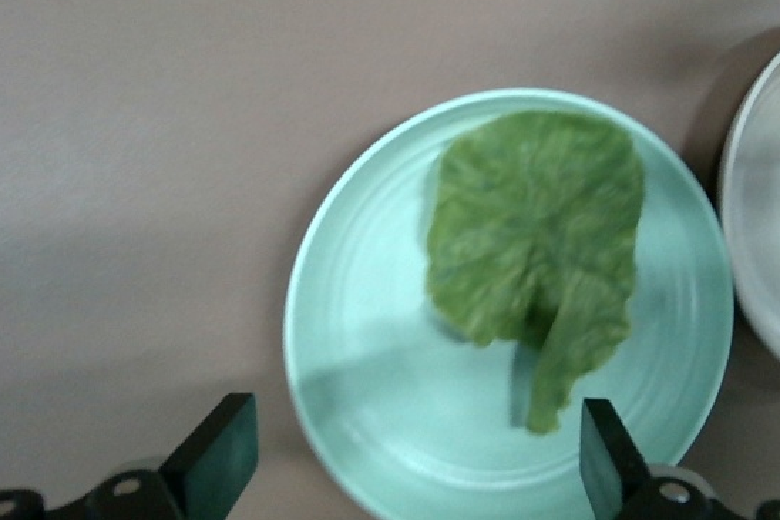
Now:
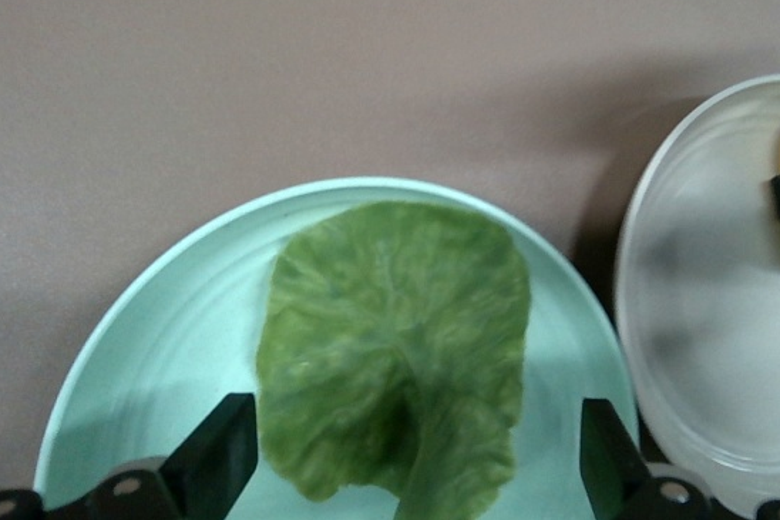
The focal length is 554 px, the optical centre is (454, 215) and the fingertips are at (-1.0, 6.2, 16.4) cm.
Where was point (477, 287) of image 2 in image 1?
[601, 183]
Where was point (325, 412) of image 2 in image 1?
[480, 281]
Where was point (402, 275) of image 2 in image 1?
[539, 173]
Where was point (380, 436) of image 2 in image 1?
[523, 301]
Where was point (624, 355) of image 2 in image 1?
[725, 244]
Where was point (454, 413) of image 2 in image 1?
[583, 286]
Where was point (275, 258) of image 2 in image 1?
[439, 158]
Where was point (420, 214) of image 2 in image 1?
[557, 121]
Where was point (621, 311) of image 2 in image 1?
[725, 210]
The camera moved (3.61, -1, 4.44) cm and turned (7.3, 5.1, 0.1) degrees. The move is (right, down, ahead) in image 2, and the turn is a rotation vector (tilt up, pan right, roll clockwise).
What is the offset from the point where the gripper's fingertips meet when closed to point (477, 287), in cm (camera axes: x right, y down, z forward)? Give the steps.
In image 1: (601, 183)
Lens distortion: small
Without the rotation = (601, 183) rotated by (-7.3, -5.1, -0.1) degrees = (549, 253)
Parallax in x = 549 - 477 = 72 px
Pixels from centre = 549 - 454 = 95 px
Depth = (focal length · move right - pixels from centre · move ahead) / parallax = (554 · 3.61 - 95 · 4.44) / 72 = (1999.94 - 421.8) / 72 = 1578.14 / 72 = 21.9 cm
Right of the camera = (x - centre x) · depth / focal length = (477 - 454) · 21.9 / 554 = 0.9 cm
Down from the camera = (y - centre y) · depth / focal length = (287 - 215) · 21.9 / 554 = 2.8 cm
Offset = (right, down, depth) - fingertips = (0.9, 2.8, 21.9) - (-1.0, 6.2, 16.4) = (1.9, -3.4, 5.5) cm
Is that point where the fingertips would close? no
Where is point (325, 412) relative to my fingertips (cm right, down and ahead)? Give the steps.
In image 1: (480, 281)
Lens distortion: small
Without the rotation = (480, 281) rotated by (-7.3, -5.1, -0.1) degrees = (431, 354)
Parallax in x = 431 - 325 = 106 px
Pixels from centre = 431 - 454 = -23 px
Depth = (focal length · move right - pixels from centre · move ahead) / parallax = (554 · 3.61 - (-23) · 4.44) / 106 = (1999.94 - (-102.12)) / 106 = 2102.06 / 106 = 19.8 cm
Right of the camera = (x - centre x) · depth / focal length = (325 - 454) · 19.8 / 554 = -4.6 cm
Down from the camera = (y - centre y) · depth / focal length = (412 - 215) · 19.8 / 554 = 7.0 cm
Offset = (right, down, depth) - fingertips = (-4.6, 7.0, 19.8) - (-1.0, 6.2, 16.4) = (-3.6, 0.8, 3.4) cm
Is that point where the fingertips would close? no
